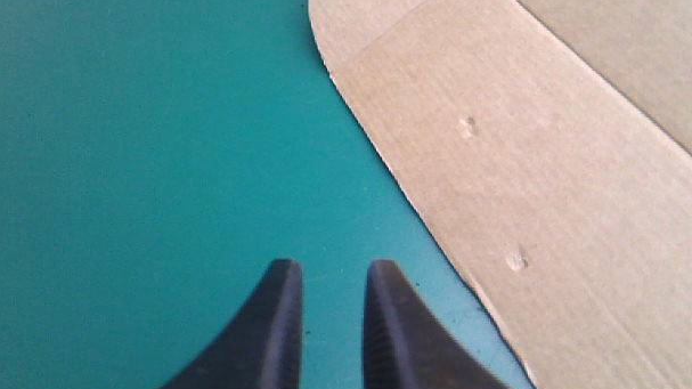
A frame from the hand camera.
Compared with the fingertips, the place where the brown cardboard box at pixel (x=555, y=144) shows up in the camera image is higher.
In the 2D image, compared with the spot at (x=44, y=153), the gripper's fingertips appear lower.
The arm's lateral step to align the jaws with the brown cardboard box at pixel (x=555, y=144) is 104 millimeters right.
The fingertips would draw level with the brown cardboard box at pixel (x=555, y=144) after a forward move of 142 millimeters.
